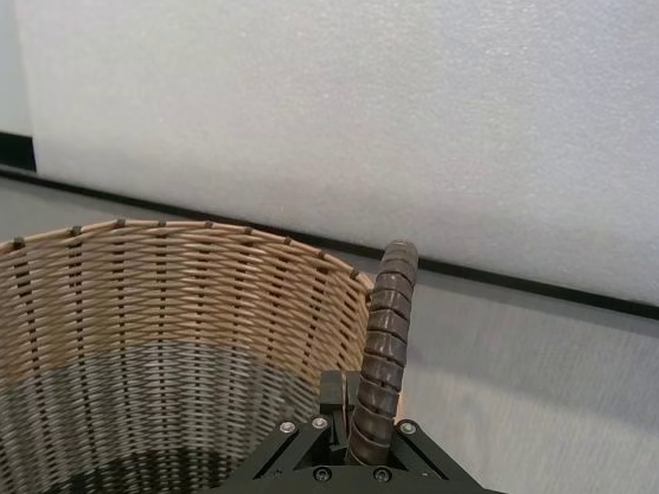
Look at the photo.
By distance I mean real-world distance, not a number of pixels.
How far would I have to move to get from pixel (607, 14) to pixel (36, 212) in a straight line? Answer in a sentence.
It's about 67.8 centimeters.

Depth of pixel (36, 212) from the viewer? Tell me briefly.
Depth: 62.8 centimeters.

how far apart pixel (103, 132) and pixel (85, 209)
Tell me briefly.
Straight line: 11.9 centimeters.

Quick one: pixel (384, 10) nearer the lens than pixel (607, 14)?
No

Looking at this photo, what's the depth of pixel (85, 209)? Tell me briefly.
Around 59.5 centimeters.

